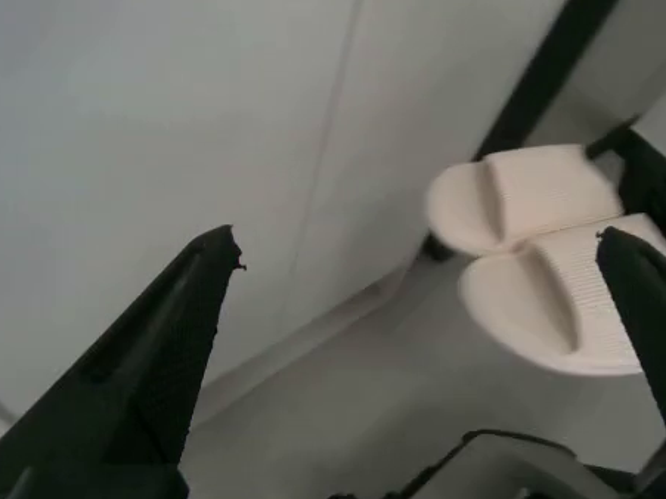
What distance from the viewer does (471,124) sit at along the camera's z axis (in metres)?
0.594

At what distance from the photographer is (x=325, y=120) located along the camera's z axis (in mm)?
401

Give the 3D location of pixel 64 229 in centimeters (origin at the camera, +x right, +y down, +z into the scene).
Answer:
(-15.0, -1.1, 28.3)

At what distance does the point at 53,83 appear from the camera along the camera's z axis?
0.234m

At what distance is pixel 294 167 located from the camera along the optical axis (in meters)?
0.409

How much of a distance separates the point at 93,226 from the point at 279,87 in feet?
0.497

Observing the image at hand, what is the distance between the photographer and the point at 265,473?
0.772m

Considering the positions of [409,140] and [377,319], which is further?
[377,319]

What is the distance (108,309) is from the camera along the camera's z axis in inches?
13.69

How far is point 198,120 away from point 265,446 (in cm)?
63.9

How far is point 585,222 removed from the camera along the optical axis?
1.000ft

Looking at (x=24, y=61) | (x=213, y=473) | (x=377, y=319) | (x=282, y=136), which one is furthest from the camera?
(x=377, y=319)

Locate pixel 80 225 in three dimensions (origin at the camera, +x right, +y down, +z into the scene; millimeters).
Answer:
(-145, -14, 290)

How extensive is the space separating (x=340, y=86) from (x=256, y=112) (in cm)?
8.5

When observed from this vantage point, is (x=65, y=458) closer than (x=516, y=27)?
Yes

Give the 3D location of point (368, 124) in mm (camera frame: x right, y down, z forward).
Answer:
(34, -117, 448)

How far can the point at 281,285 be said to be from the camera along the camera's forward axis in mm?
521

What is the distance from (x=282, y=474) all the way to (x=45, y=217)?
2.083 ft

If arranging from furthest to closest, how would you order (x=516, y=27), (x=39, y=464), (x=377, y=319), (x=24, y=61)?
(x=377, y=319) > (x=516, y=27) > (x=24, y=61) > (x=39, y=464)

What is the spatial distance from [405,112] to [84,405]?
0.450 meters

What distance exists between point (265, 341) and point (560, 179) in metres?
0.387

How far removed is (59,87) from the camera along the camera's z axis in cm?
23.7

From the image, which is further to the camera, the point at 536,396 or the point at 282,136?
the point at 536,396
